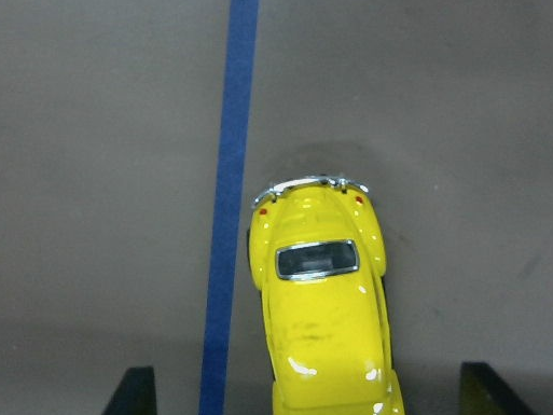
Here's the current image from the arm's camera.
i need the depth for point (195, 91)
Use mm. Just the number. 183
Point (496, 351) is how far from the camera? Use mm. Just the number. 195
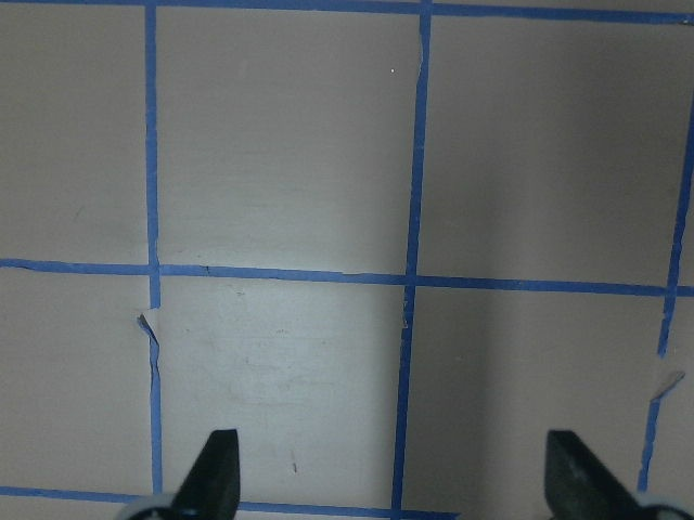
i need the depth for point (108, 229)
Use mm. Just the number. 469
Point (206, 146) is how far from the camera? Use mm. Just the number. 455
